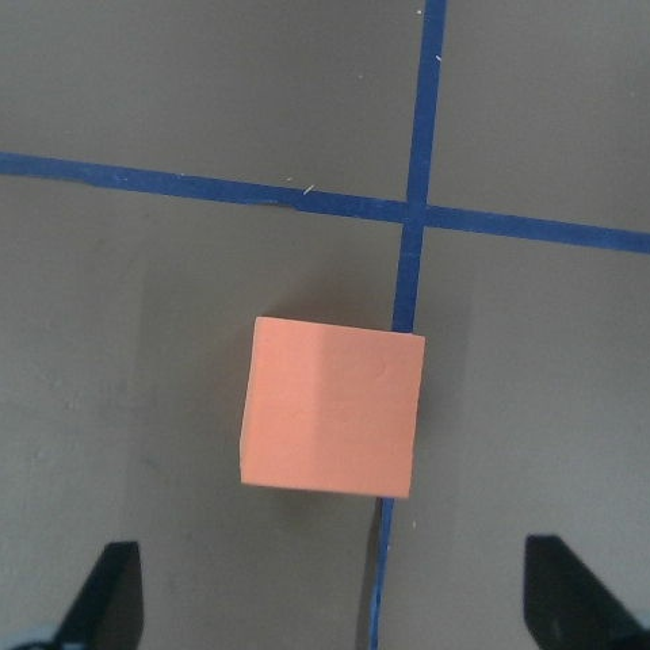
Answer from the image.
Relative to the gripper's fingertips, the orange block @ 331,398 is positioned one centimetre to the right, three centimetres up and seven centimetres forward.
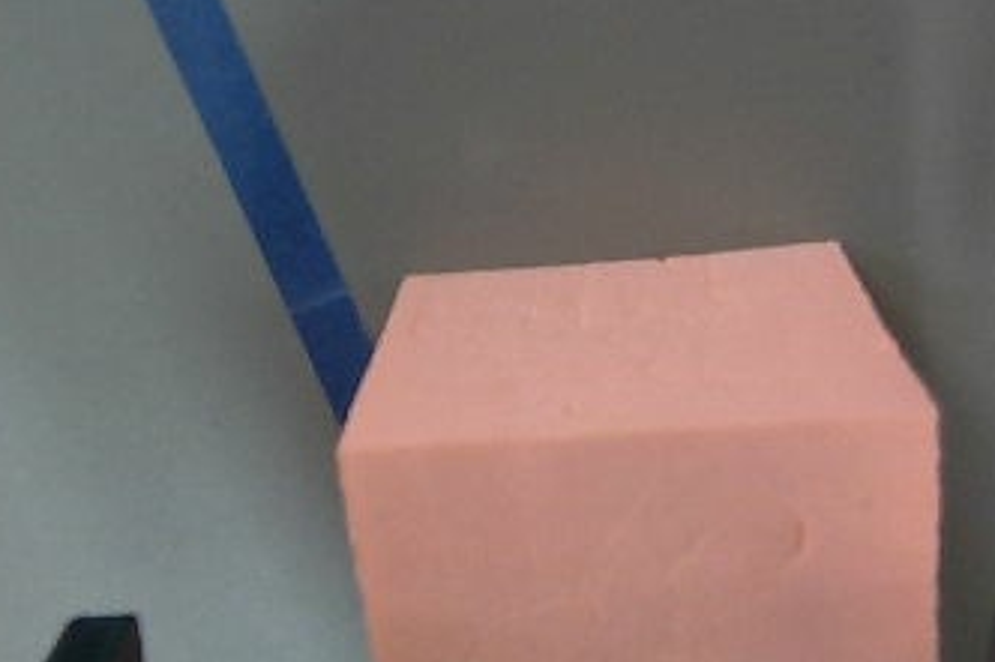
Relative to the gripper's fingertips, the orange block @ 642,483 is positioned one centimetre to the right, two centimetres up and one centimetre back.
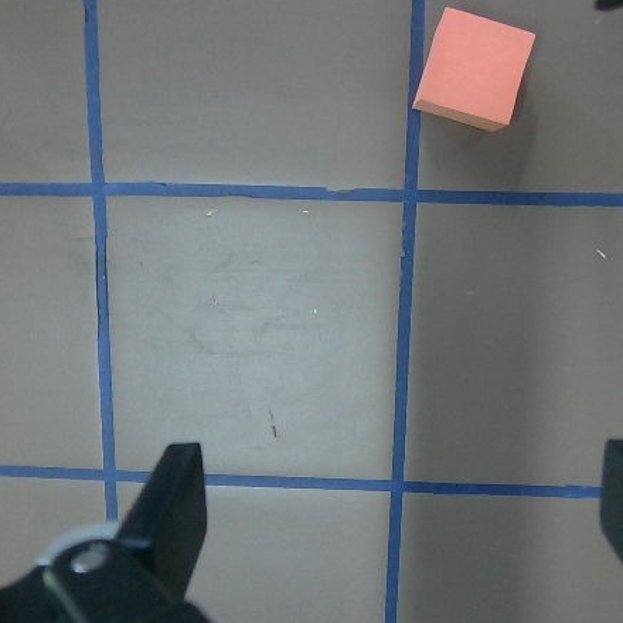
Relative to the gripper's fingertips, the orange block @ 479,54 is positioned six centimetres to the right, thirteen centimetres up and thirty centimetres forward.
